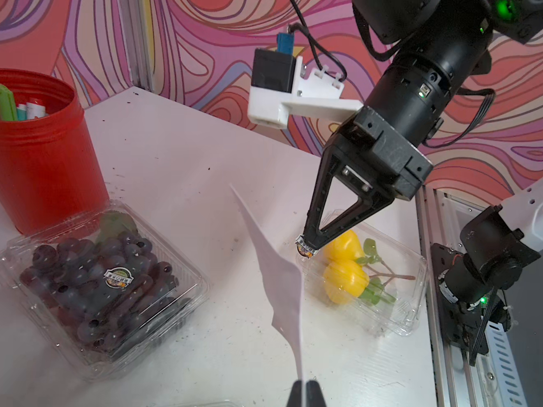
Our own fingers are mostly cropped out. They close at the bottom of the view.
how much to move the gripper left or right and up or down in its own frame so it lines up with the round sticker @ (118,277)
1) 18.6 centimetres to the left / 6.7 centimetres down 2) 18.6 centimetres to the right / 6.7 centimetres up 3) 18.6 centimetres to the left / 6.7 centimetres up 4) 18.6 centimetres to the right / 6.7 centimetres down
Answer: 1
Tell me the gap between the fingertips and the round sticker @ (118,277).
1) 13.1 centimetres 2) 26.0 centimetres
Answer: 2
